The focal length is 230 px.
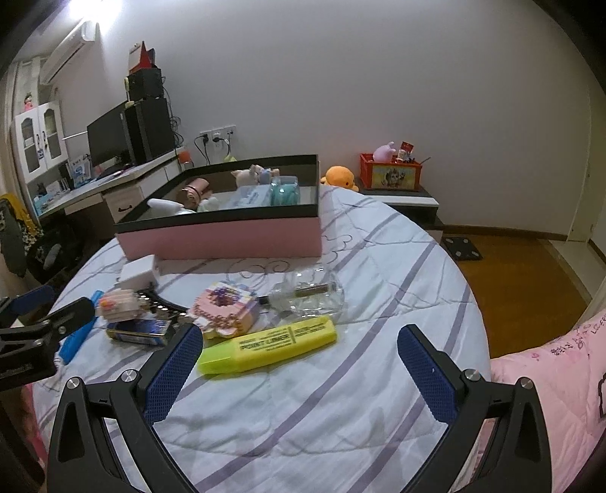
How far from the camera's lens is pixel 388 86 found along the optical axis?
983 millimetres

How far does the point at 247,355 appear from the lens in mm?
146

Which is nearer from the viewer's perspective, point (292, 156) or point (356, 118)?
point (292, 156)

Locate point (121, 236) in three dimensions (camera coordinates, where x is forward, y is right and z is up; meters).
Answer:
(0.253, -0.244, 0.033)

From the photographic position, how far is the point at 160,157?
3.437ft

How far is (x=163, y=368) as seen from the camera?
0.07 meters

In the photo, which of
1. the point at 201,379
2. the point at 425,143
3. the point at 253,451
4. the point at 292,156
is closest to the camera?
the point at 253,451

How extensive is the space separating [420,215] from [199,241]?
1.13 meters

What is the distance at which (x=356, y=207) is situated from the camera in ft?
1.07

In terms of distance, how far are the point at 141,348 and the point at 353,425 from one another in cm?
18.0

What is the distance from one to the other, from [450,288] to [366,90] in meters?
1.31

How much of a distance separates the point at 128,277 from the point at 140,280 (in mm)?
18

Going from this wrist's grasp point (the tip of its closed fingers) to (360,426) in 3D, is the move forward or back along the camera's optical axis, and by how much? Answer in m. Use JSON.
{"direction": "back", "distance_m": 0.022}

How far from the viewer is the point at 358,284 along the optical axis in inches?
8.03

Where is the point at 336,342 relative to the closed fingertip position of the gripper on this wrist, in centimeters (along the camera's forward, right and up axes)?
(3.0, 2.6, -2.3)

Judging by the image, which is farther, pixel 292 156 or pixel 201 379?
pixel 292 156

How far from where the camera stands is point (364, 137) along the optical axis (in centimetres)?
119.5

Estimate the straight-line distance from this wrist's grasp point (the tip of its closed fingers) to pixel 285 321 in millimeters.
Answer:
54

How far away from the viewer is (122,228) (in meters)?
0.25

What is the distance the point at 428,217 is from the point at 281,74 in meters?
1.12

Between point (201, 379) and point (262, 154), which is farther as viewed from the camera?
point (262, 154)

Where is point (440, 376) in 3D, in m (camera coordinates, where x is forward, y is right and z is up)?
(0.066, 0.052, -0.043)

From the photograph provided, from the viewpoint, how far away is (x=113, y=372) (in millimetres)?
136

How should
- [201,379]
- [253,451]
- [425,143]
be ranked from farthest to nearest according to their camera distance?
1. [425,143]
2. [201,379]
3. [253,451]

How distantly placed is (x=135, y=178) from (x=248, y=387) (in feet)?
3.76

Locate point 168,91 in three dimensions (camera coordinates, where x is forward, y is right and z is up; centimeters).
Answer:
(102.4, -82.8, 107.8)

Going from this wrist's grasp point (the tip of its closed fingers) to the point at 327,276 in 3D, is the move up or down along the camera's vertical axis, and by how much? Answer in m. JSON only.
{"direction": "up", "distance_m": 0.022}
